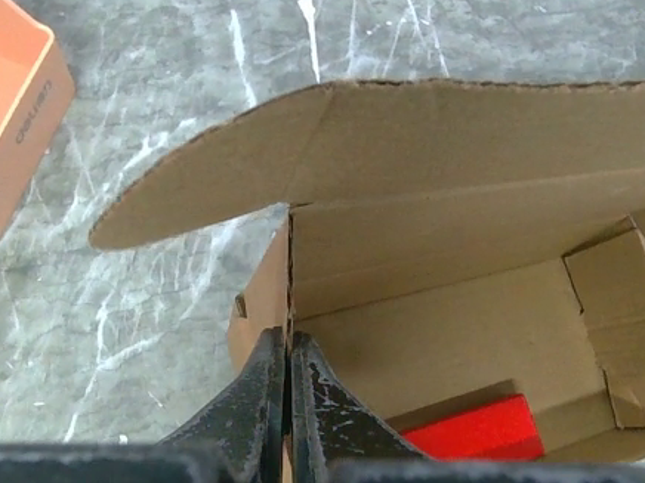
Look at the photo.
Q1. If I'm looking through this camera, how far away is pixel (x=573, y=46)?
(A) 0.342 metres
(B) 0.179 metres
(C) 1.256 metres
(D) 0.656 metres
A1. (A) 0.342 metres

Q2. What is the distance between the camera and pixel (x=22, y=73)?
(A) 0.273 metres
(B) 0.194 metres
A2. (A) 0.273 metres

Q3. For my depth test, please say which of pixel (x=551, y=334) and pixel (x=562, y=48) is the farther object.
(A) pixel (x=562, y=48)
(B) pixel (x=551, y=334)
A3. (A) pixel (x=562, y=48)

